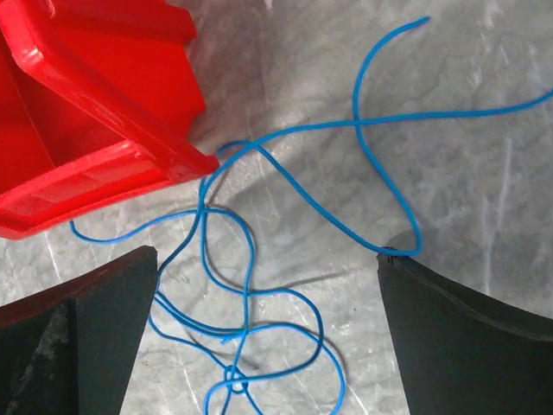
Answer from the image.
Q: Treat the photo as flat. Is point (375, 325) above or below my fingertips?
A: Point (375, 325) appears below the fingertips in the photo.
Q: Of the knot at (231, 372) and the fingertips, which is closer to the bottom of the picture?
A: The knot at (231, 372) is closer to the bottom edge than the fingertips.
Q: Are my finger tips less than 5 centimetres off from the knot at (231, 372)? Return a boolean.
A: false
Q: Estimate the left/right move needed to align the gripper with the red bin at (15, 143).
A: Close to 12.4 centimetres to the left.
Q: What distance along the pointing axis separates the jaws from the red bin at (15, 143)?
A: The red bin at (15, 143): 5.8 centimetres.
